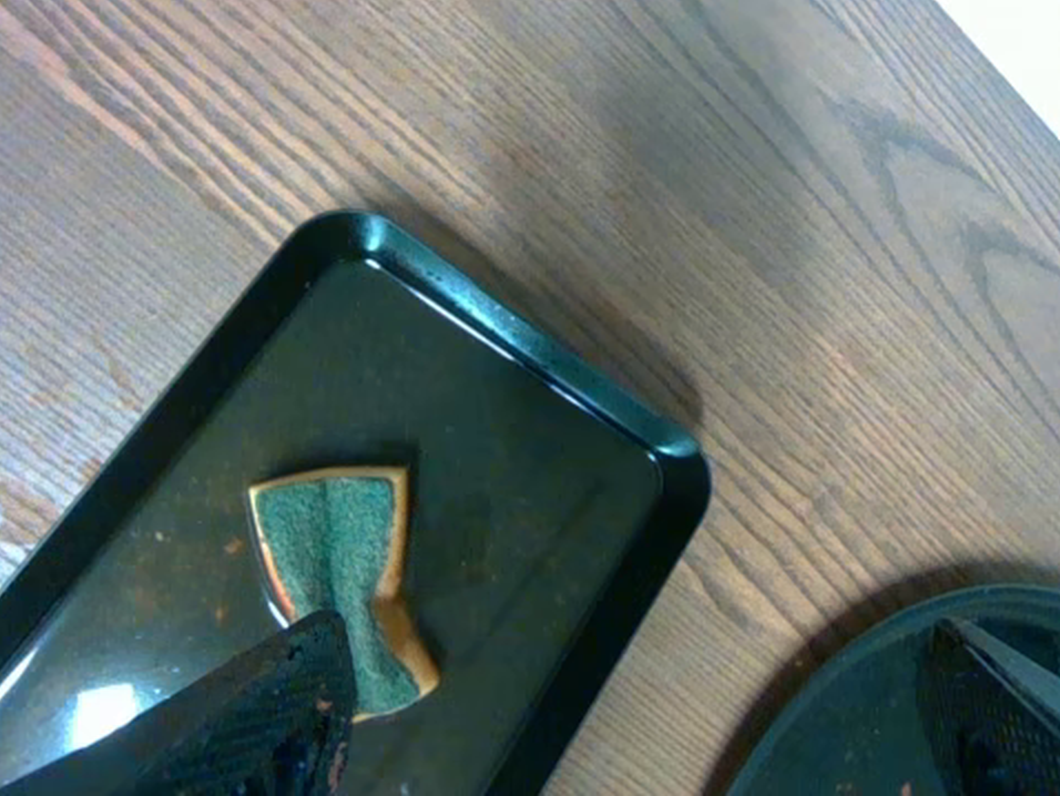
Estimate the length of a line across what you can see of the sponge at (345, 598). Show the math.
Real span ≈ 9.0 cm
Opposite edges: (325, 471), (364, 717)
Span in the image = √((364 - 325)² + (717 - 471)²) = 249 px
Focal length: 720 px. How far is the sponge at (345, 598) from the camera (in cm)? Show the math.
Depth = focal length · real span / span in the image = 720 · 9.0 / 249 = 26.0 cm
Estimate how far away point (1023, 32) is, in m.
0.386
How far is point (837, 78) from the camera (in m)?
0.386
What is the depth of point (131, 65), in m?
0.277
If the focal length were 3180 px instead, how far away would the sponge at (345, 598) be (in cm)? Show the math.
Depth = focal length · real span / span in the image = 3180 · 9.0 / 249 = 114.9 cm
